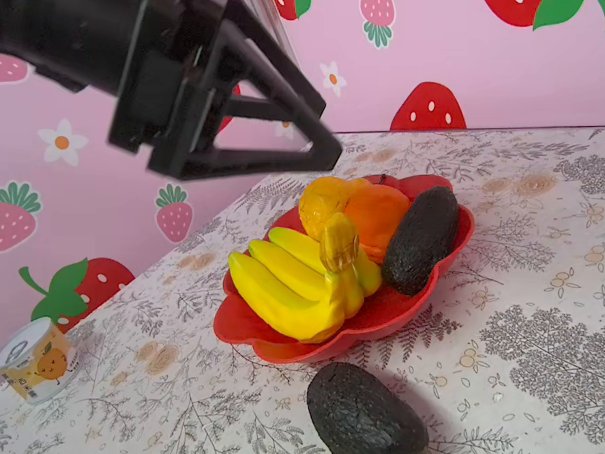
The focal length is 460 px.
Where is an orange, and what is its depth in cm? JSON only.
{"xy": [378, 204], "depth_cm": 40.9}
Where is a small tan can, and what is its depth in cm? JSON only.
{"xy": [33, 360], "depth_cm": 52.1}
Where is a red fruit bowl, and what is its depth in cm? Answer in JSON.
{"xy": [387, 298], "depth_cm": 40.6}
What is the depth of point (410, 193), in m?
0.48
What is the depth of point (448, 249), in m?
0.38
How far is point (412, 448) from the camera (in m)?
0.27
